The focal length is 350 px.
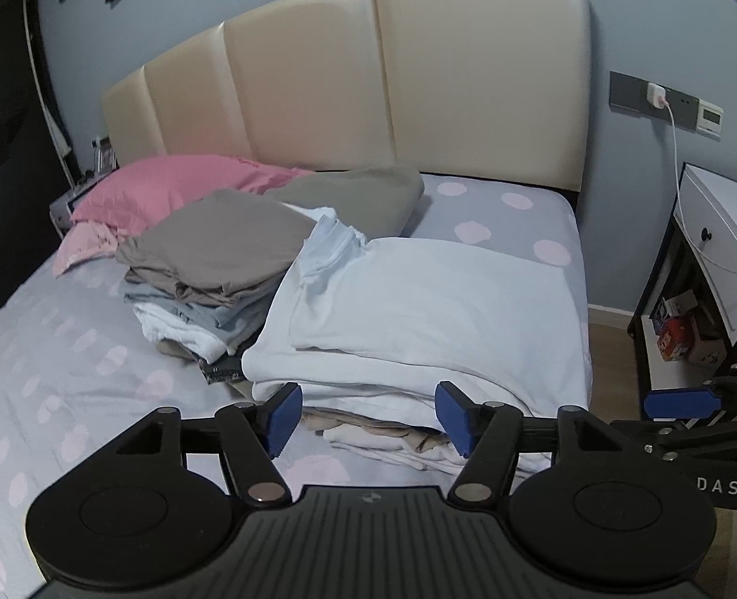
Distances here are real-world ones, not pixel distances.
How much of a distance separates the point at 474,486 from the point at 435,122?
85.7 centimetres

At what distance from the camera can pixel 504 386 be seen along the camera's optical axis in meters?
0.27

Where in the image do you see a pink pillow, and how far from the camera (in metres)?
(180,184), 0.710 metres

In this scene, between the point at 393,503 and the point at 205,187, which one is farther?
the point at 205,187

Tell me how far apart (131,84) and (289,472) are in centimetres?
144.8

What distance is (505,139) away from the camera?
2.392ft

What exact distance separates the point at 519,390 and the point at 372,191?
0.50 metres

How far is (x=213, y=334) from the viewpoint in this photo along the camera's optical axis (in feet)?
1.13

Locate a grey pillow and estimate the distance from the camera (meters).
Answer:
[369, 194], 0.648 meters

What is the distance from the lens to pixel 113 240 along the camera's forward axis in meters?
0.80

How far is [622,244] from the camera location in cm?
81.5

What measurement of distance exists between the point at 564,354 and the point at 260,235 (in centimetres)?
38.3

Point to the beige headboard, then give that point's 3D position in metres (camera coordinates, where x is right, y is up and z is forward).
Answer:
[369, 85], at (0.002, 0.531, 0.751)

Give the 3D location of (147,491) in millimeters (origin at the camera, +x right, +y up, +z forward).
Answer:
(-47, -40, 55)

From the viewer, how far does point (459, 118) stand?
738 millimetres

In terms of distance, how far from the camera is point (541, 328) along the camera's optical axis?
0.34 metres

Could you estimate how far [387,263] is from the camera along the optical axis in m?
0.42

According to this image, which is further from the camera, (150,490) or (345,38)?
(345,38)

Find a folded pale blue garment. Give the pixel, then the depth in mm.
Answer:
(430, 301), 344 mm

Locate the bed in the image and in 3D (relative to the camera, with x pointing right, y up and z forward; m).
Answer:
(86, 358), at (-0.530, -0.110, 0.490)

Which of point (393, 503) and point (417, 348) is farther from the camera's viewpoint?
point (417, 348)

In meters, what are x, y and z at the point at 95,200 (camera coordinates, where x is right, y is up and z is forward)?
(-0.833, 0.304, 0.792)

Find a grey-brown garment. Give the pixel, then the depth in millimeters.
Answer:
(213,245), 401 millimeters
